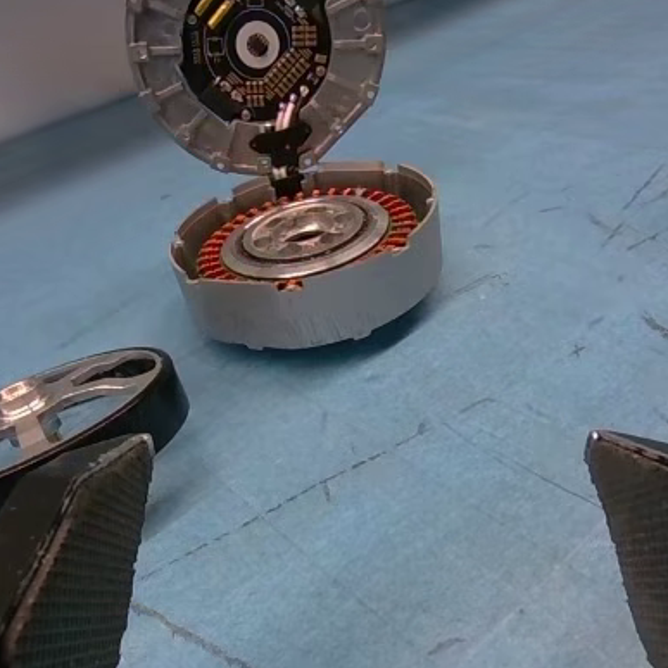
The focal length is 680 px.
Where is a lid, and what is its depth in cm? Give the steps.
Location: (237, 59)
Edge pixels: (137, 77), (378, 77)
Apparent size = 378 − 137 = 241 px
Physical size ≈ 8.7 cm
Depth = focal length × physical size / apparent size = 680 × 8.7 / 241 = 24.5 cm
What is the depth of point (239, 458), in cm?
19.2
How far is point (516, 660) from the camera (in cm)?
13.1
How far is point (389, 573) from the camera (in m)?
0.15
